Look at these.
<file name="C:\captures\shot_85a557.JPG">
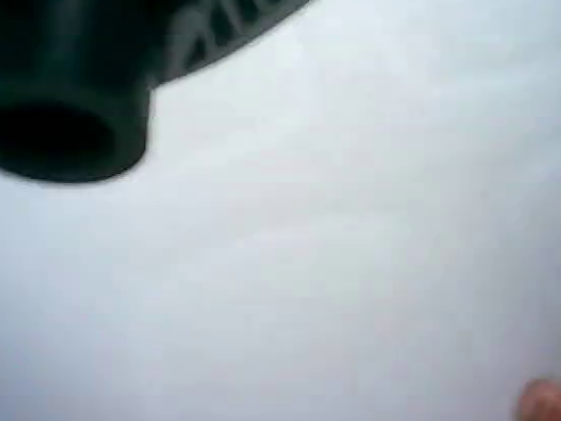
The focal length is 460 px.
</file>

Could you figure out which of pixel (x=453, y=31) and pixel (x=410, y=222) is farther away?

Looks like pixel (x=410, y=222).

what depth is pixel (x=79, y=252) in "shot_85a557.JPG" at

The camera is 19 centimetres from pixel (x=79, y=252) in "shot_85a557.JPG".

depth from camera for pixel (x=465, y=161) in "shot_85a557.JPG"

Its depth is about 20 centimetres.

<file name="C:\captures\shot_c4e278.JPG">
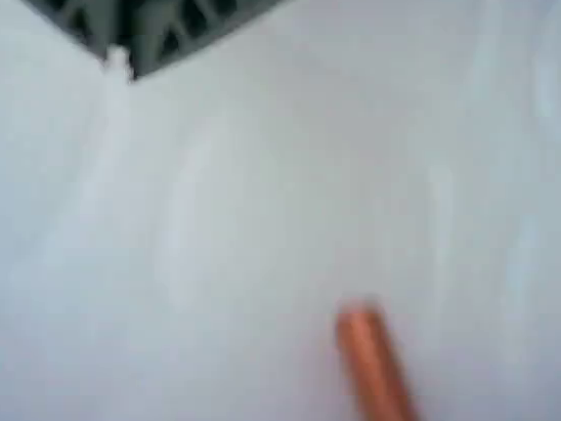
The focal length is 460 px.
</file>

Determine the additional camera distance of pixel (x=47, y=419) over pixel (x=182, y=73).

Just about 6 centimetres.

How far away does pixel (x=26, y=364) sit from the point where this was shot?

Roughly 23 centimetres.

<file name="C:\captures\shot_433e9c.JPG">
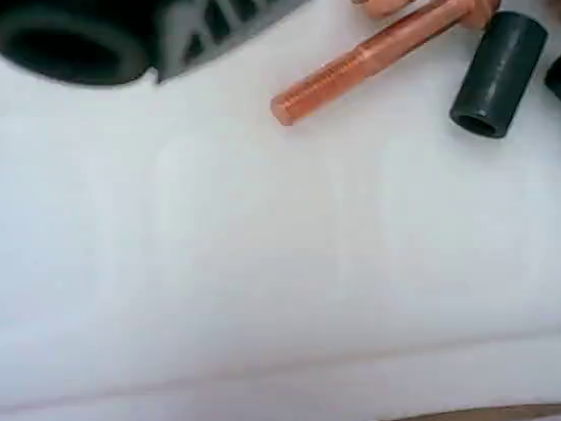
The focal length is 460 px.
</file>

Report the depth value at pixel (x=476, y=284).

I'd estimate 22 centimetres.

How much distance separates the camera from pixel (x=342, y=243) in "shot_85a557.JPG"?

Roughly 20 centimetres.

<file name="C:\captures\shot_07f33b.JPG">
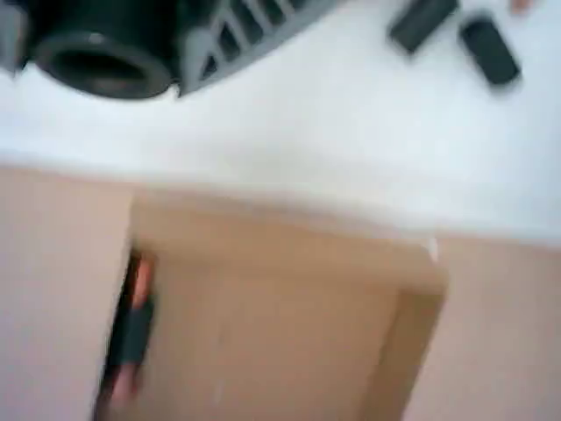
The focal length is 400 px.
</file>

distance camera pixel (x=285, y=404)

I'd say 32 centimetres.

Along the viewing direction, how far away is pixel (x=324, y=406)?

32 centimetres.

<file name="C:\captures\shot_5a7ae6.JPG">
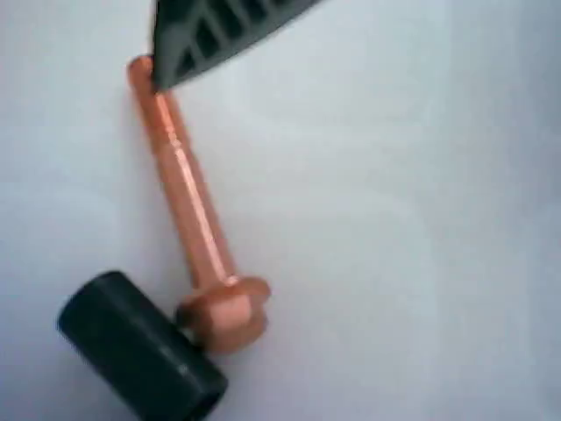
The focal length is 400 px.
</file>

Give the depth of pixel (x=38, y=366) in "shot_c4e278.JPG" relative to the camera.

The depth is 23 centimetres.

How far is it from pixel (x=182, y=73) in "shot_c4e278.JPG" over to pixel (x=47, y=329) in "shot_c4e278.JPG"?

Best guess: 14 centimetres.

